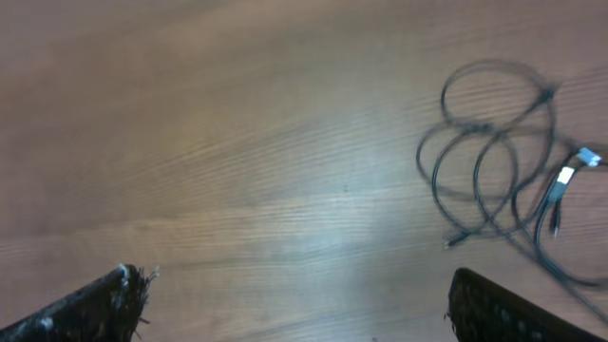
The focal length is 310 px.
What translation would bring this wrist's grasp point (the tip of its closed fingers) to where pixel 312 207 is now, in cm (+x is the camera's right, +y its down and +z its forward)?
(1.6, 2.1, 36.3)

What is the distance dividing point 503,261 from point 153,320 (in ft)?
1.69

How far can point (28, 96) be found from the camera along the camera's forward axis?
2.047ft

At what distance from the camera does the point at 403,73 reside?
462 mm

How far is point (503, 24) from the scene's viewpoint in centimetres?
44.2

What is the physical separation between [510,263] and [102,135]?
0.68 metres

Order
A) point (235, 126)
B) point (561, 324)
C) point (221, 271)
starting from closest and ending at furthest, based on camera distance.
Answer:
point (561, 324) → point (221, 271) → point (235, 126)

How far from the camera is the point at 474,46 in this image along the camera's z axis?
44.5 centimetres

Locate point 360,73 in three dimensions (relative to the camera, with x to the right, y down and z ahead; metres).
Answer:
(0.092, -0.149, 0.477)

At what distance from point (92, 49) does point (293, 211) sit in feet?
1.71

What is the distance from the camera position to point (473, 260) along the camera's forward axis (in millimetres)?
399

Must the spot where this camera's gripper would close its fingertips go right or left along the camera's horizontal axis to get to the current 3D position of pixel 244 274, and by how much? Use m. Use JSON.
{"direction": "left", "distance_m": 0.085}

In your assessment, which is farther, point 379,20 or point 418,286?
point 379,20

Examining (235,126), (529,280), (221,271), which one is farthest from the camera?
(235,126)

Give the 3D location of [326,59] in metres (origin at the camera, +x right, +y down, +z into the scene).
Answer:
(0.040, -0.177, 0.493)

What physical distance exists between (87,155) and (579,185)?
2.522ft

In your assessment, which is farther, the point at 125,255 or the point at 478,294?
the point at 125,255

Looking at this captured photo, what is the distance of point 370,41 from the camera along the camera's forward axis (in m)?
0.48

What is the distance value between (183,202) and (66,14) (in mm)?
445

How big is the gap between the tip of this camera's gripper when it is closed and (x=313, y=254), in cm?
36.2

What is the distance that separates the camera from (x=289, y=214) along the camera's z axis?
463mm

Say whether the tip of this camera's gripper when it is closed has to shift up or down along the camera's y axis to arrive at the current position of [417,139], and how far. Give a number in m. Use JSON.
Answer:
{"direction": "up", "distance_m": 0.078}

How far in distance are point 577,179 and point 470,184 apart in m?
0.12

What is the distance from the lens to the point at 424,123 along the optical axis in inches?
17.42

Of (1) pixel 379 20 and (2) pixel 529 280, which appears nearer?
(2) pixel 529 280

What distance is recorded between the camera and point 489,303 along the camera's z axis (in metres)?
0.08

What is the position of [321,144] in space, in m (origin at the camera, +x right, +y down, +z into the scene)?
(0.031, -0.038, 0.471)
